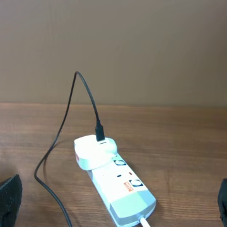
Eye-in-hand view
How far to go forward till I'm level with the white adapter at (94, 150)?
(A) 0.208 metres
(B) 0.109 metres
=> (A) 0.208 metres
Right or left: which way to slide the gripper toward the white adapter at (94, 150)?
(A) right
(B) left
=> (B) left
